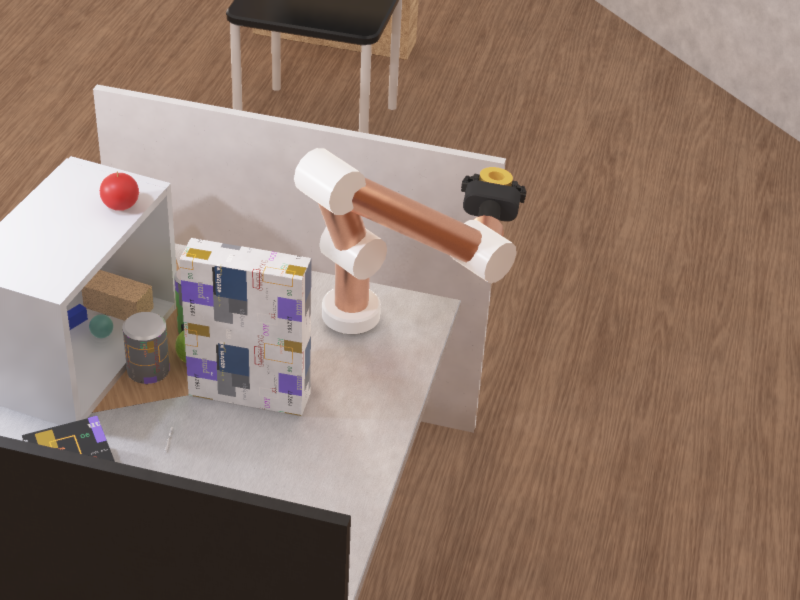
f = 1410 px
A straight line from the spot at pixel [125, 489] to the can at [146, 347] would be 49 cm long.
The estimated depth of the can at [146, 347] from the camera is 240 cm.
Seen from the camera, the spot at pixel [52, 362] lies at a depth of 228 cm.
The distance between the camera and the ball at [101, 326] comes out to 249 cm.
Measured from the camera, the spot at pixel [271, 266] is 224 cm away.
